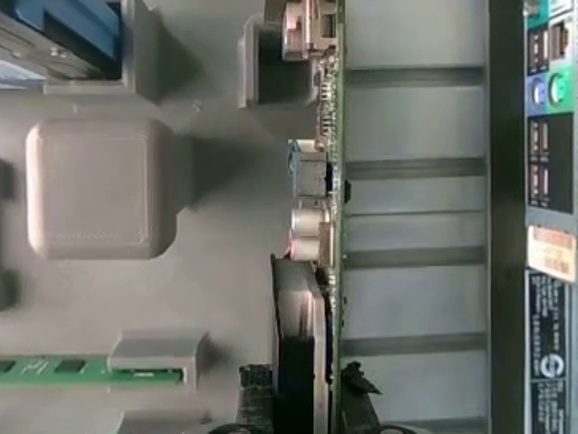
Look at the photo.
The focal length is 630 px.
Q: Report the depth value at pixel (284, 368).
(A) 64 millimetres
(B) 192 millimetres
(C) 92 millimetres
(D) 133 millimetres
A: D
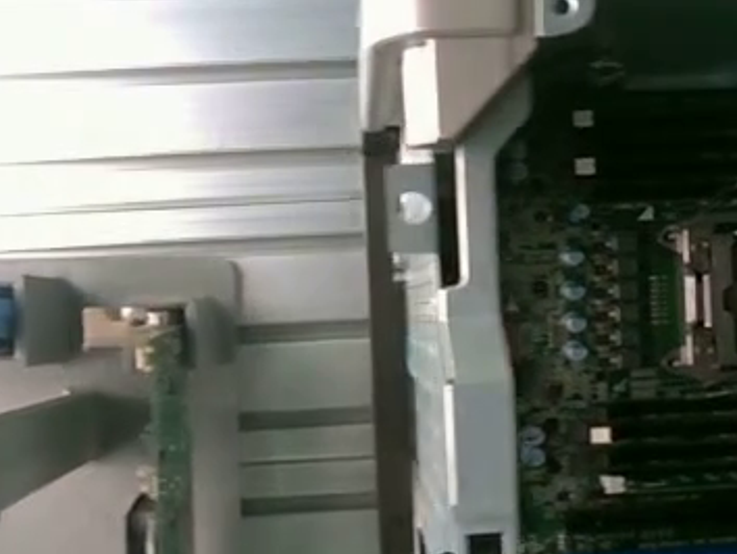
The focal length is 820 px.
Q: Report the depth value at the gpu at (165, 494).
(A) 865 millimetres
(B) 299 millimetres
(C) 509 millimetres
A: B
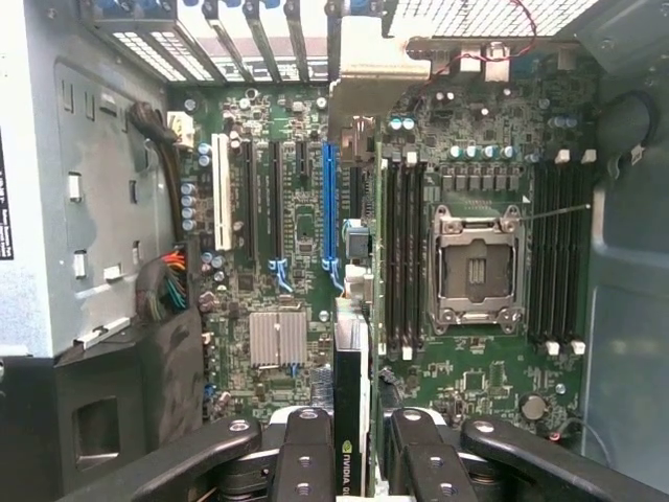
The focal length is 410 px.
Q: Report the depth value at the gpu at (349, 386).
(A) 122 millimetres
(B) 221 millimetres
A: A
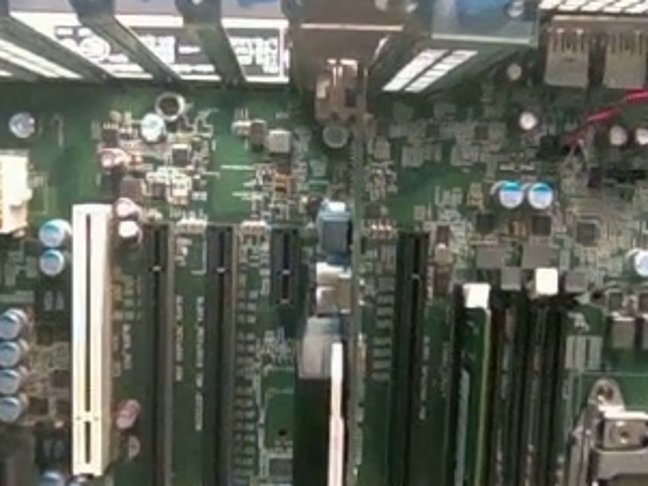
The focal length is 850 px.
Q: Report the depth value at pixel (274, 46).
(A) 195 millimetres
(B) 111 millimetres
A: A
